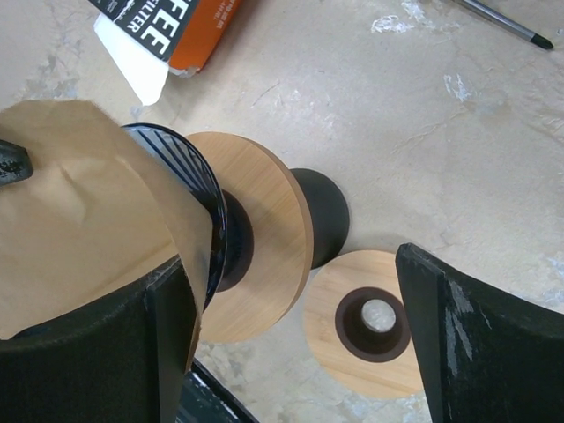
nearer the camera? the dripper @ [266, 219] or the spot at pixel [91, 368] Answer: The spot at pixel [91, 368]
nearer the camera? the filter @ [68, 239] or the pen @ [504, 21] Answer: The filter
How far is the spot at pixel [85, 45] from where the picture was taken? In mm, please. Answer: Around 454 millimetres
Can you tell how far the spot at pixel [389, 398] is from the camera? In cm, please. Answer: Around 32.4 centimetres
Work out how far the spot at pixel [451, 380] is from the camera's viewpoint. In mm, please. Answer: Around 95 millimetres
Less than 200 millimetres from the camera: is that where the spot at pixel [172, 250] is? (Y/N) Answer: Y
